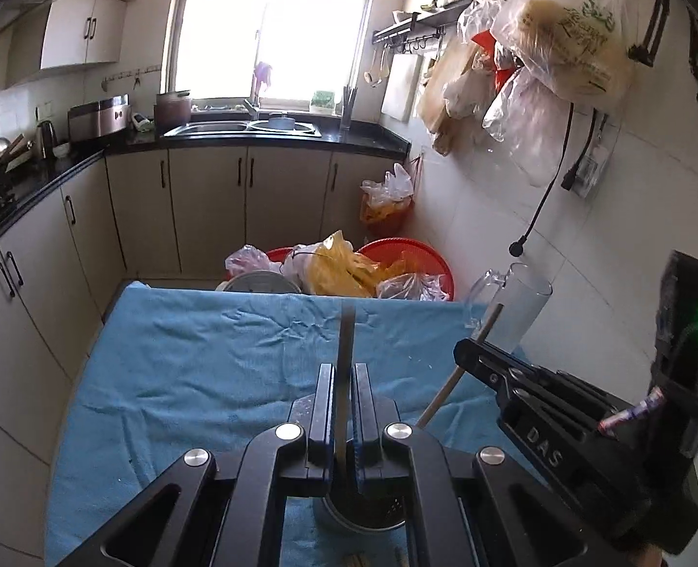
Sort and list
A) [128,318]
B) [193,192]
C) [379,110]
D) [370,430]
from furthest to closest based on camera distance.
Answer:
[379,110], [193,192], [128,318], [370,430]

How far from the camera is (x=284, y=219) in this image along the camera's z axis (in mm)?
1369

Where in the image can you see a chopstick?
(347, 340)

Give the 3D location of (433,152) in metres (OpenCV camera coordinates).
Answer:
(0.322, -0.503, 1.038)

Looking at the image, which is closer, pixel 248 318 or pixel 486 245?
pixel 248 318

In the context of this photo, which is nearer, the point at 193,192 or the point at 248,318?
the point at 248,318

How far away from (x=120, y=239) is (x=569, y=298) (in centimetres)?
183.5

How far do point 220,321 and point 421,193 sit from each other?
0.97m

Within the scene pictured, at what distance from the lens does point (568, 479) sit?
6.5 centimetres

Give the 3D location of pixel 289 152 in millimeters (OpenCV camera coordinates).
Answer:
(-253, -562, 1176)

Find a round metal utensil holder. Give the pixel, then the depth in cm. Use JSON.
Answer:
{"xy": [361, 518], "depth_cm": 16.4}

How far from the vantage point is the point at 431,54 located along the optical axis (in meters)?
0.95

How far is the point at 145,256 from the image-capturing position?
4.380ft

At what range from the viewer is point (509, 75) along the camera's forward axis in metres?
0.48

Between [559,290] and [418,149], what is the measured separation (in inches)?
35.11

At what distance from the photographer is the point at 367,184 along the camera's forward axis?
1.18 meters

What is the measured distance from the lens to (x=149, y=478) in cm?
20.7

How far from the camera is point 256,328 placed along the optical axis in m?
0.41

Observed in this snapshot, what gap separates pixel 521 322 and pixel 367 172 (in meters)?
1.06
